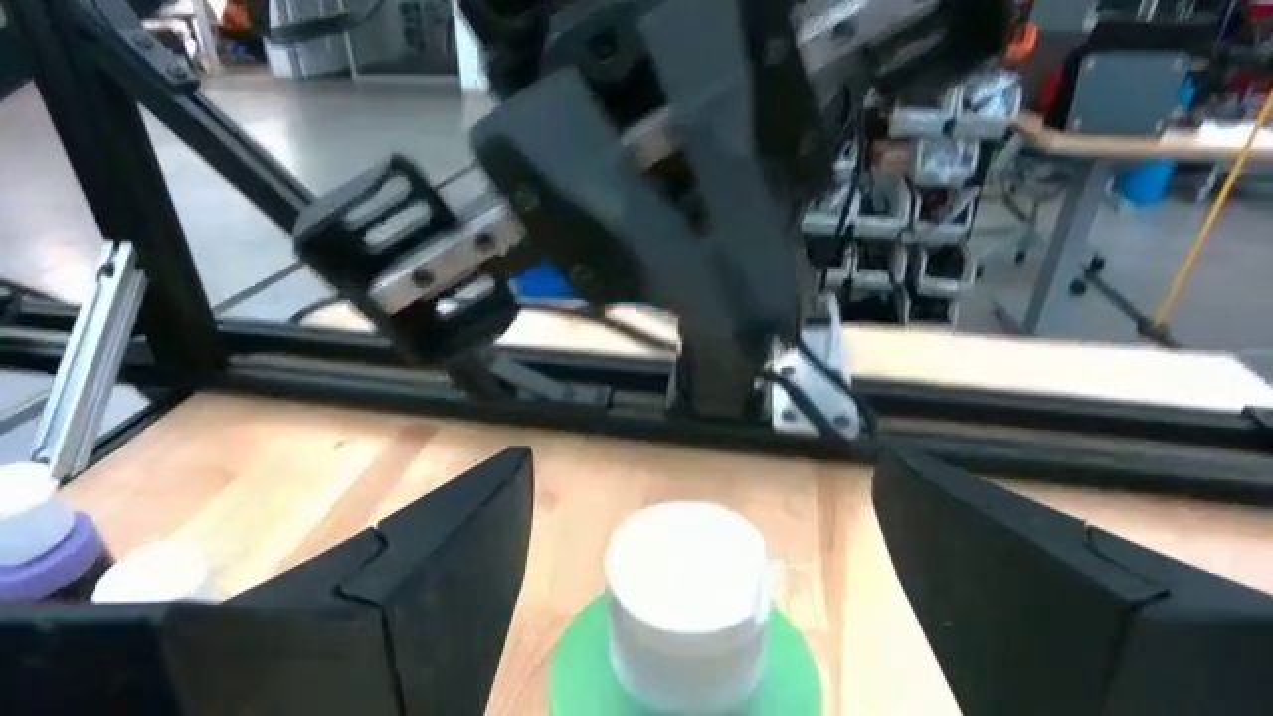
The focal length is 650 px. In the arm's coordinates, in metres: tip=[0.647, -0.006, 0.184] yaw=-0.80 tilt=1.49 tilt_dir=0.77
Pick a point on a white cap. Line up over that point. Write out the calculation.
White cap: pixel (36, 518)
Where the gripper would land: (699, 504)
Gap right in the image ~ -0.208 m
Gap up in the image ~ 0.078 m (as if seen from straight overhead; perspective puts the point's pixel below the landing spot)
Image right, in the arm's axes = (cos(yaw), sin(yaw)) = (cos(-0.80), sin(-0.80)) = (0.697, -0.717)
Image up, in the arm's axes = (-sin(yaw), cos(yaw)) = (0.717, 0.697)
Move = gap right * image right + gap up * image up = -0.208 * (0.697, -0.717) + 0.078 * (0.717, 0.697) = (-0.089, 0.204) m
New position = tip + move = (0.647, -0.006) + (-0.089, 0.204) = (0.558, 0.198) m
Length of the move = sqrt((-0.089)**2 + 0.204**2) = 0.223 m
Lined up before moving (within 0.02 m)? 0.223 >= 0.02, so no
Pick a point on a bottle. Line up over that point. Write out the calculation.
Bottle: pixel (54, 555)
Where the gripper would land: (699, 504)
Gap right in the image ~ -0.207 m
Gap up in the image ~ 0.077 m (as if seen from straight overhead; perspective puts the point's pixel below the landing spot)
Image right, in the arm's axes = (cos(yaw), sin(yaw)) = (cos(-0.80), sin(-0.80)) = (0.697, -0.717)
Image up, in the arm's axes = (-sin(yaw), cos(yaw)) = (0.717, 0.697)
Move = gap right * image right + gap up * image up = -0.207 * (0.697, -0.717) + 0.077 * (0.717, 0.697) = (-0.089, 0.202) m
New position = tip + move = (0.647, -0.006) + (-0.089, 0.202) = (0.558, 0.196) m
Length of the move = sqrt((-0.089)**2 + 0.202**2) = 0.221 m
Lined up before moving (within 0.02 m)? 0.221 >= 0.02, so no
